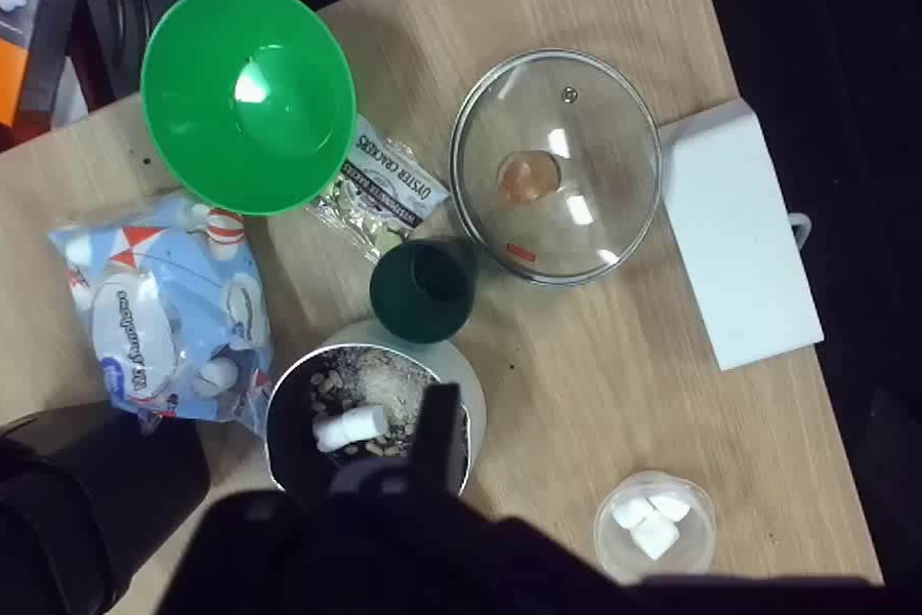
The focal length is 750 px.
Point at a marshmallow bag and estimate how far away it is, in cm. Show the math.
Pixel: (171, 306)
Edges: (140, 208), (205, 421)
Size in pixels = √((205 − 140)² + (421 − 208)²) = 223 px
Actual size ≈ 17.6 cm
Distance = focal length × actual size / size in pixels = 750 × 17.6 / 223 = 59.2 cm
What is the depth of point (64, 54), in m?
0.766
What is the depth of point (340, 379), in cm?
63.6
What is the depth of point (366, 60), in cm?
58.1
